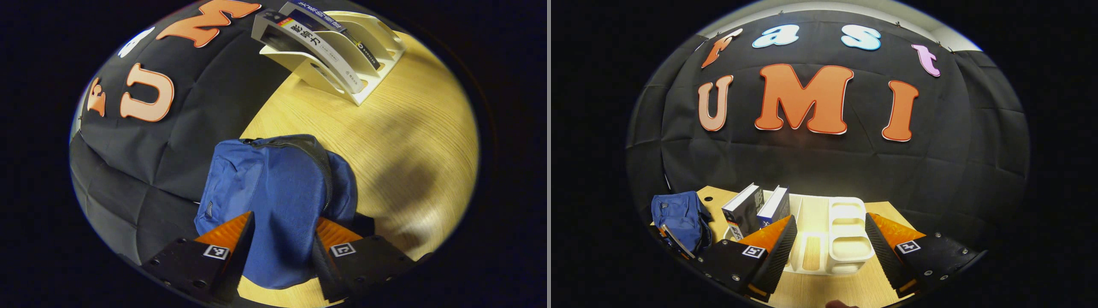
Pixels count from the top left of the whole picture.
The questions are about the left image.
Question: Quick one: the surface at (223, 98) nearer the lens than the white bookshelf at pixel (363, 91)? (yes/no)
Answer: no

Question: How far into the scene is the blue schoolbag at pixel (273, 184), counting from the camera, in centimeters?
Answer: 19.2cm

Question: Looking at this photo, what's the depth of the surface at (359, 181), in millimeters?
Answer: 166mm

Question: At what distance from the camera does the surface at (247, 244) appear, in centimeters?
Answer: 9.3cm

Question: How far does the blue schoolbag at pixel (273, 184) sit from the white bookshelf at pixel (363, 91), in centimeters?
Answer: 25.6cm

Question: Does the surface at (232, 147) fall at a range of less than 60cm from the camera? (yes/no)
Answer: yes

